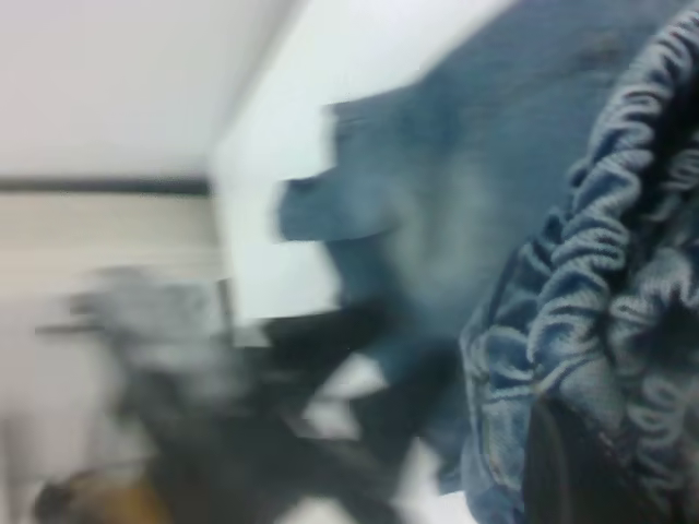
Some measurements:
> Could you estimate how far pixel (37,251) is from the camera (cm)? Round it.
104
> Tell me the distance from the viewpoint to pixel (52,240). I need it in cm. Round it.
105
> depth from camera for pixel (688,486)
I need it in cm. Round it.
11
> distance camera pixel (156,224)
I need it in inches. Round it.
44
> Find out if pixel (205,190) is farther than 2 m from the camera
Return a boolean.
false
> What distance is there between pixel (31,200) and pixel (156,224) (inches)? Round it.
8
